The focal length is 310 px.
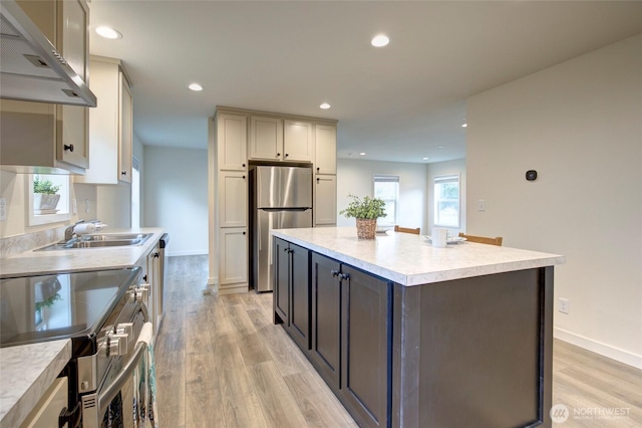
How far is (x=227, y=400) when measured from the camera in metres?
1.85

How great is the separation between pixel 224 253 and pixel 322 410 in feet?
8.70

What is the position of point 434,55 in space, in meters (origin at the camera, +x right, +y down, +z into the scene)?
(0.93, -1.29, 2.54)

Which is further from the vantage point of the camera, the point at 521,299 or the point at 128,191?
the point at 128,191

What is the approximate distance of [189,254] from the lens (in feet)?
22.9

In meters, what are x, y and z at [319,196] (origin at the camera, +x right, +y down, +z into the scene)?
(-0.02, -0.26, 4.54)

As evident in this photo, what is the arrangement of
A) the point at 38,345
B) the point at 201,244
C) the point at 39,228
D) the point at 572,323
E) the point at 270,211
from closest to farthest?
the point at 38,345 → the point at 39,228 → the point at 572,323 → the point at 270,211 → the point at 201,244

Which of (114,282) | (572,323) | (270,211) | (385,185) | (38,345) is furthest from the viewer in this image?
(385,185)

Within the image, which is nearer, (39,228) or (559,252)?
(39,228)

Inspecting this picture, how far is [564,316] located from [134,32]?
4.11m

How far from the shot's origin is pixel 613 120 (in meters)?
2.37

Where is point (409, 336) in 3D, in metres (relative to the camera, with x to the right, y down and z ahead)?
(0.34, 0.47, 1.21)

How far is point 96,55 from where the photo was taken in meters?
2.54

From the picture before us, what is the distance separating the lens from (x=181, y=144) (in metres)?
6.38

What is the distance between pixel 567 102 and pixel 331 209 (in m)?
2.91

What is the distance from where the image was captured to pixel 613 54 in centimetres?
237

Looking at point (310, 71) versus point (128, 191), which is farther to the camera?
point (128, 191)

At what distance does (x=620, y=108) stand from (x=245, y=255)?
156 inches

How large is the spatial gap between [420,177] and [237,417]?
8563 millimetres

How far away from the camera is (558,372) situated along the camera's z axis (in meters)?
2.17

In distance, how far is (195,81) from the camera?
311 centimetres

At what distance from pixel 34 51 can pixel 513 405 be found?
228 centimetres

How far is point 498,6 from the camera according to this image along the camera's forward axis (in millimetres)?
1915
